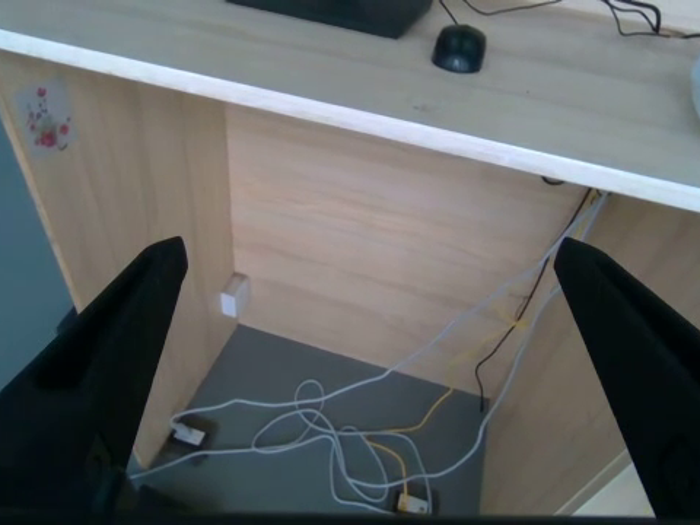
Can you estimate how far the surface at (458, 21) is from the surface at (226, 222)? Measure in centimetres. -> 63.0
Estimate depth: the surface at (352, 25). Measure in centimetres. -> 51.6
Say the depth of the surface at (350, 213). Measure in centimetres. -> 96.0
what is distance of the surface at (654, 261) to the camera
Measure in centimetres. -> 61.5
